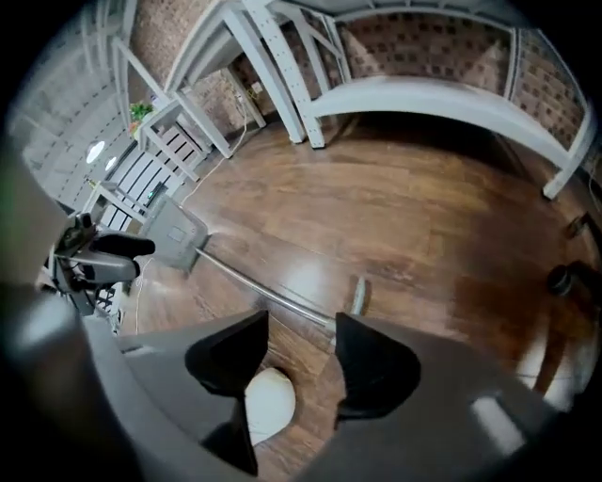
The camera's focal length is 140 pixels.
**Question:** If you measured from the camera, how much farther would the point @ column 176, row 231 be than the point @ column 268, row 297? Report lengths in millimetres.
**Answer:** 132 mm.

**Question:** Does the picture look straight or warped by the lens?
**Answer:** Warped, with a strong fisheye effect

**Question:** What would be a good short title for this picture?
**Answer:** Gripper above a wooden floor

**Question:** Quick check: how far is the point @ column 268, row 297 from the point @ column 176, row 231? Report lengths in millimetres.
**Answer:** 446 mm.

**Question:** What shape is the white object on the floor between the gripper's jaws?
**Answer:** The part that shows is rounded, like an oval.

